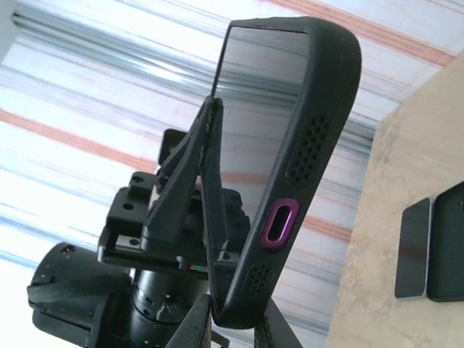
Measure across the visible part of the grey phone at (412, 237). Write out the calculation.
True size: about 14.4 cm
Endpoints: (409, 297), (415, 203)
Size in pixels = sqrt((415 - 409)^2 + (297 - 203)^2) = 94 px
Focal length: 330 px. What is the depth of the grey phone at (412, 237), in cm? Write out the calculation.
Depth = focal length * true size / size in pixels = 330 * 14.4 / 94 = 50.6 cm
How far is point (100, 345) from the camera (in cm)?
25.2
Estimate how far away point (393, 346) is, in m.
0.461
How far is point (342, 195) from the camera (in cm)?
82.3
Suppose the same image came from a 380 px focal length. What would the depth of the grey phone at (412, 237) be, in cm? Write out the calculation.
Depth = focal length * true size / size in pixels = 380 * 14.4 / 94 = 58.2 cm
